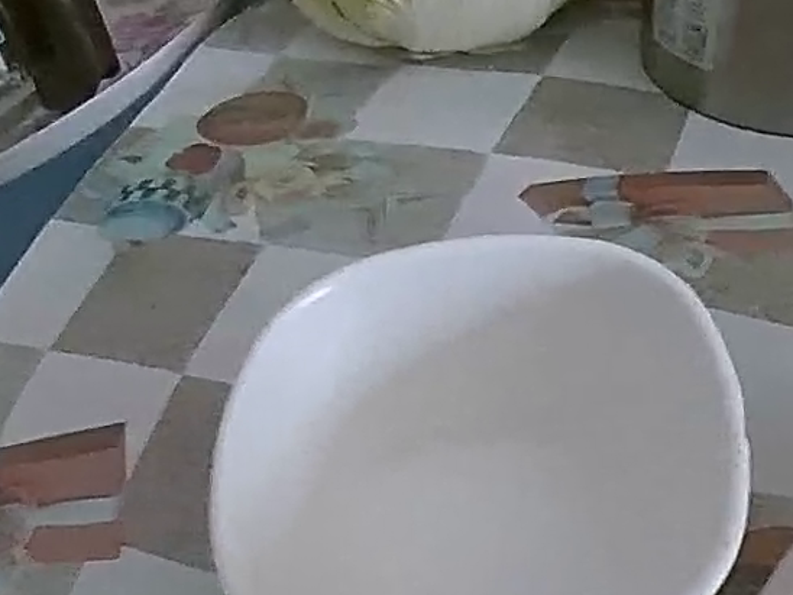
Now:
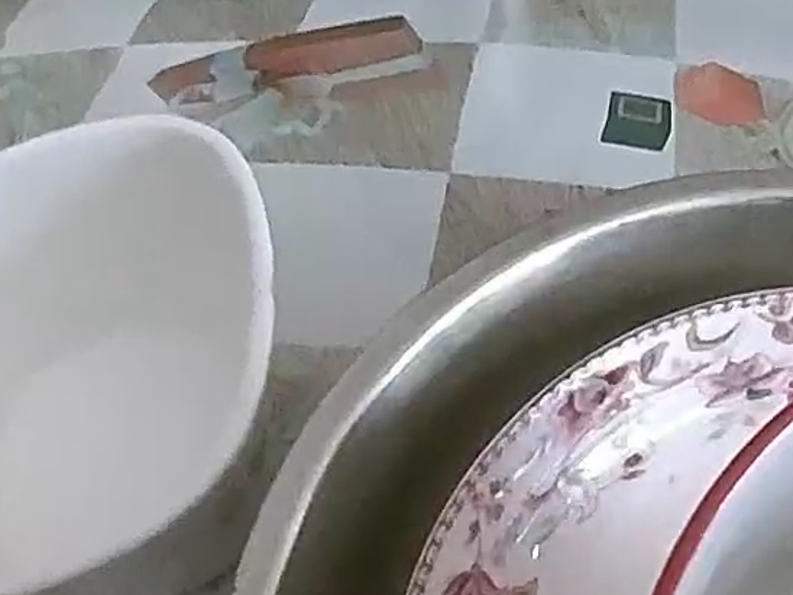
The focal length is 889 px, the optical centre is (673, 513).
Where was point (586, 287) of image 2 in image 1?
out of view
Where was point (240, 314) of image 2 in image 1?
[709, 453]
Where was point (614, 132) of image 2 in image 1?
out of view
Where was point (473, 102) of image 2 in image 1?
out of view
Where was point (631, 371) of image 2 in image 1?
out of view
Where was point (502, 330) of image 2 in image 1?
out of view
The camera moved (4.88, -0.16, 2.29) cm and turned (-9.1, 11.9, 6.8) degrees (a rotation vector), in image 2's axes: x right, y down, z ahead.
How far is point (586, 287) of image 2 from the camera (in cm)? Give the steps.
In image 1: out of view, so can't triangulate
Depth ≈ 17.4 cm
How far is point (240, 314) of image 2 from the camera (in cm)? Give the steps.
In image 1: (709, 453)
Lens distortion: too large to triangulate
Depth ≈ 15.1 cm
